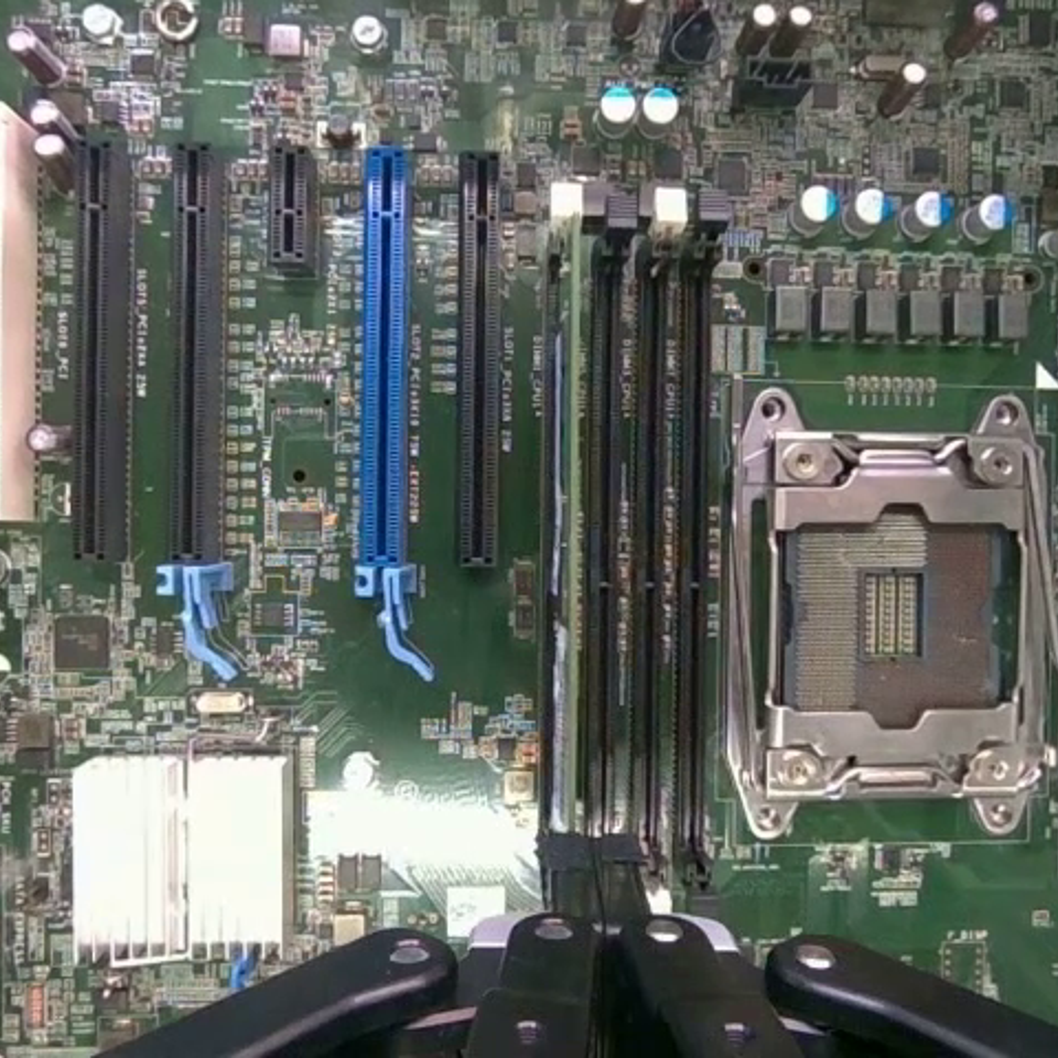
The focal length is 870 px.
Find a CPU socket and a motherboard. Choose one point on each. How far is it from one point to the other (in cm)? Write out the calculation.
CPU socket: at (893, 633), depth ≈ 20.0 cm
Motherboard: at (433, 441), depth ≈ 19.6 cm
Difference across the image ≈ 11.4 cm
Depth difference = 20.0 - 19.6 = 0.4 cm
Straight-line distance = √(difference across the image² + depth difference²) = √(11.4² + 0.4²) = 11.4 cm
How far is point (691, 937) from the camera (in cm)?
9.9
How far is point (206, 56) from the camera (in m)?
0.19
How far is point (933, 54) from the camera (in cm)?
20.2
